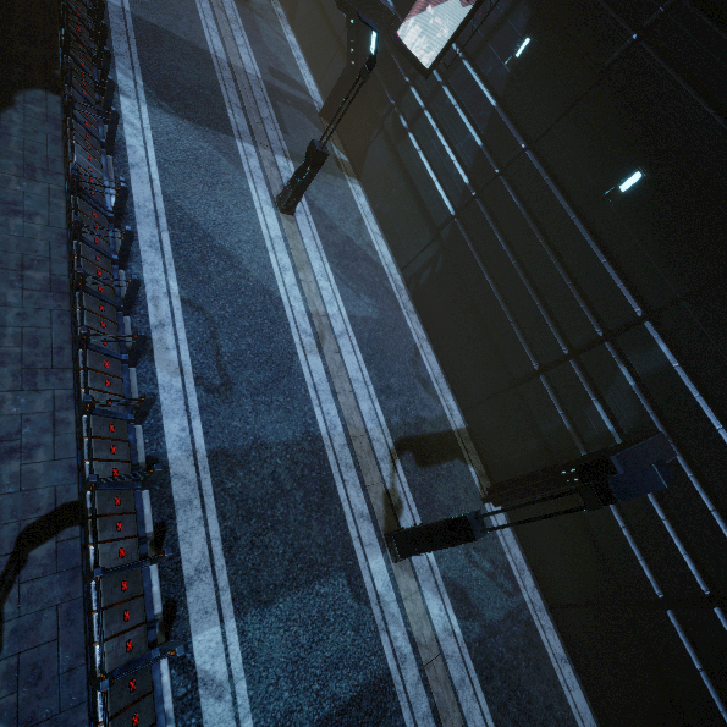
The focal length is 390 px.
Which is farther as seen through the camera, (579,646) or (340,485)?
(579,646)

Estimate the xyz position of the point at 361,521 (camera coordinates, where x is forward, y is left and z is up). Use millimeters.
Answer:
(9100, 72, -3622)

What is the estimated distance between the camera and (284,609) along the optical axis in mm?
7241

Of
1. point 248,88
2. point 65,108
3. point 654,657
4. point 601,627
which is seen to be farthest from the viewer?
point 248,88

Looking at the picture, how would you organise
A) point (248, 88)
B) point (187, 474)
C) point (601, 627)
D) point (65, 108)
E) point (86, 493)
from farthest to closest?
point (248, 88) → point (601, 627) → point (65, 108) → point (187, 474) → point (86, 493)

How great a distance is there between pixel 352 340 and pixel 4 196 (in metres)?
8.58

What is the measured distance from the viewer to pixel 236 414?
333 inches

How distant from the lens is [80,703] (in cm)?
519

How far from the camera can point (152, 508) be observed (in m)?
6.71

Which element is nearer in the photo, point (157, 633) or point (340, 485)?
point (157, 633)

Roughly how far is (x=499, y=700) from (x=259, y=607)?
621 cm

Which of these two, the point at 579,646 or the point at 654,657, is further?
the point at 579,646

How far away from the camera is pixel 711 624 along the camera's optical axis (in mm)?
8718

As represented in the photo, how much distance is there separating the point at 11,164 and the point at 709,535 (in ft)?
55.6

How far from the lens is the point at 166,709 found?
5.65 meters

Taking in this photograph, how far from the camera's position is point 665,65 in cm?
912

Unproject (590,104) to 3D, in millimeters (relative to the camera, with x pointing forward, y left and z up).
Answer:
(10439, -6045, 6919)

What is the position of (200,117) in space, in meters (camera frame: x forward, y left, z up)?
(12.69, 5.43, 8.19)

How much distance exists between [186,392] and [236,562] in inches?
135

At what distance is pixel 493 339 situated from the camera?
41.5 feet

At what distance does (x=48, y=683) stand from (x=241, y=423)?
15.3ft

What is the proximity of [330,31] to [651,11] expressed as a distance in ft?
49.8

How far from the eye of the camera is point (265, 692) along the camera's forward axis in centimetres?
649
